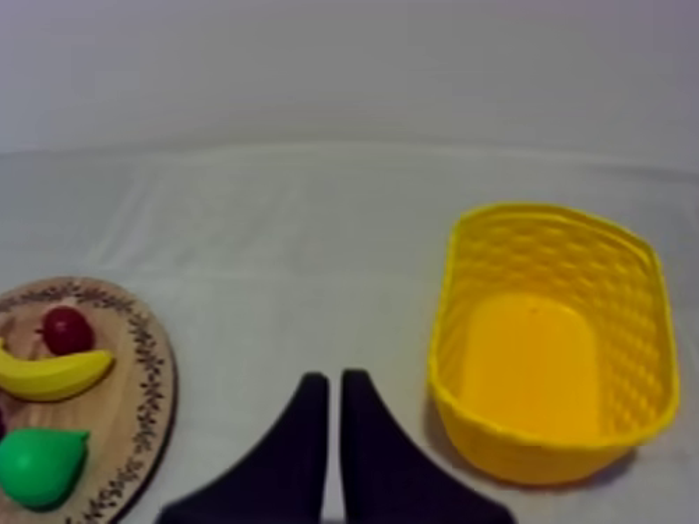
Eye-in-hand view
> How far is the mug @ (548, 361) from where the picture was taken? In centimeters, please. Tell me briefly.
I don't see any mug in this image.
> For this image, determine the depth of the pear. In centimeters, please. Tell me briefly.
From the lens, the pear is about 33.5 centimetres away.
> Point to the basket, then give the depth in centimeters.
(554, 342), 45.9 centimetres
> Depth estimate for the spot at (567, 29), please. In centimeters, please. Answer in a sentence.
From the look of it, the spot at (567, 29) is 54.1 centimetres from the camera.
> farther from camera: the board than the spot at (468, 202)? Return a boolean.
False
